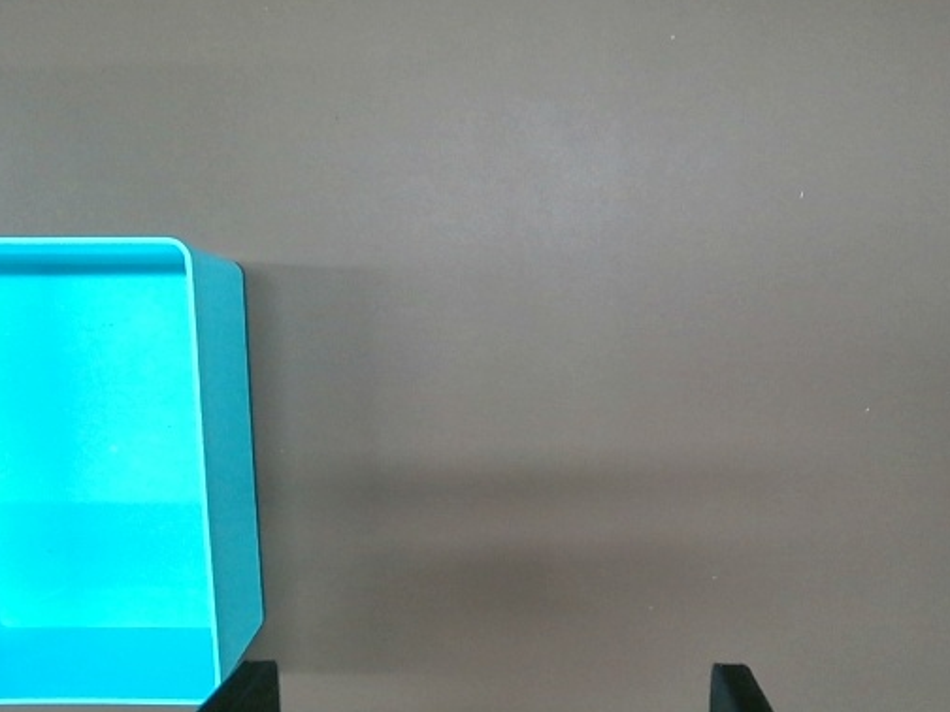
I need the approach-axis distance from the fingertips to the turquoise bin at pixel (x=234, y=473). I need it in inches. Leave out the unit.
14.5
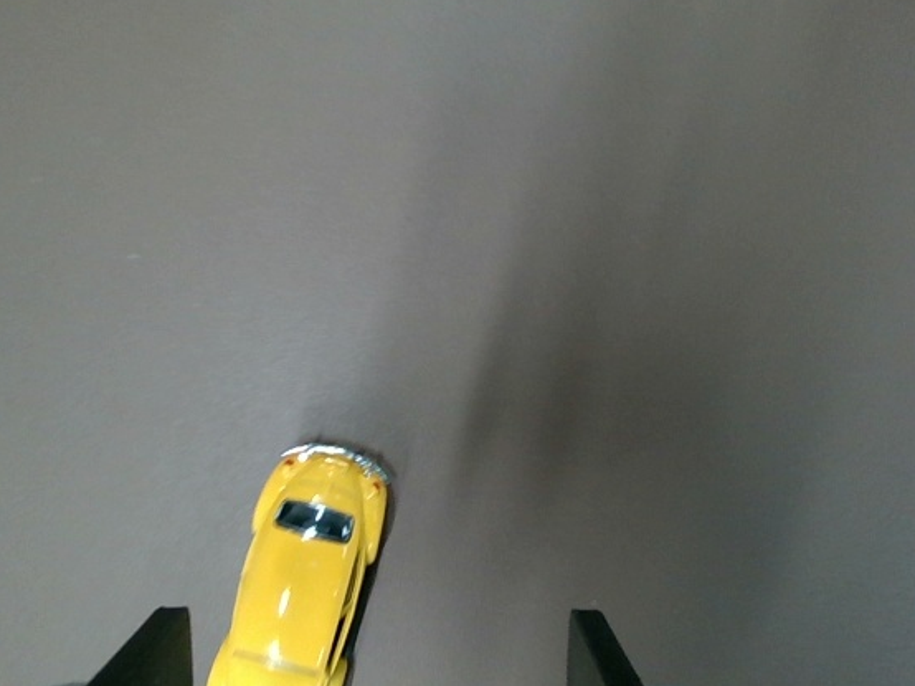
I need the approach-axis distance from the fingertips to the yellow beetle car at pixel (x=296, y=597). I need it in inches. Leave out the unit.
1.7
